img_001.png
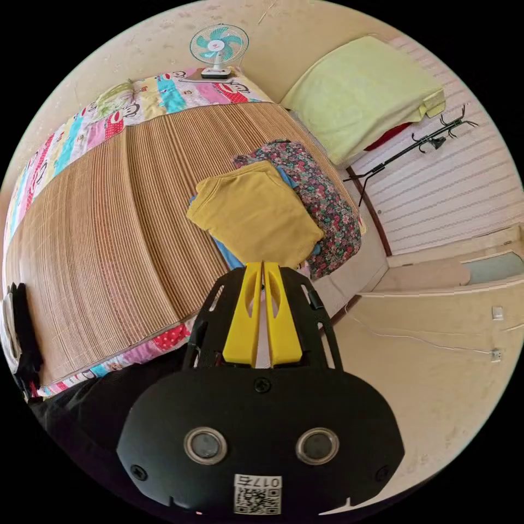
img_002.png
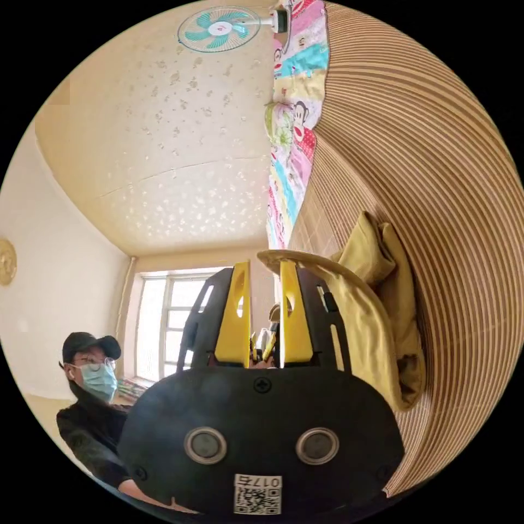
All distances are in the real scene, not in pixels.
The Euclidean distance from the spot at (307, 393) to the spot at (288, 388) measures 7 mm.
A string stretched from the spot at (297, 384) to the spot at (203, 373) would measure 34 mm.
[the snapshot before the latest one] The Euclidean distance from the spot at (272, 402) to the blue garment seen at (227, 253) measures 237 mm.
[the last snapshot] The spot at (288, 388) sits 43 mm from the camera.
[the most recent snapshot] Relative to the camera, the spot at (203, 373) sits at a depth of 47 mm.
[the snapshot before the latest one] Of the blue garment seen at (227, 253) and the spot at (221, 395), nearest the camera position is the spot at (221, 395).
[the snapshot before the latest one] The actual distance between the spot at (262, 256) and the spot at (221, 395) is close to 223 mm.
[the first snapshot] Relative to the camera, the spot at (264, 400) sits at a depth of 39 mm.
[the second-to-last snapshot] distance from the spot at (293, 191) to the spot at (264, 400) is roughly 289 mm
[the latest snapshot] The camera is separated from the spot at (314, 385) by 43 mm.
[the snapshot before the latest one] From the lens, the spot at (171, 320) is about 259 mm away.
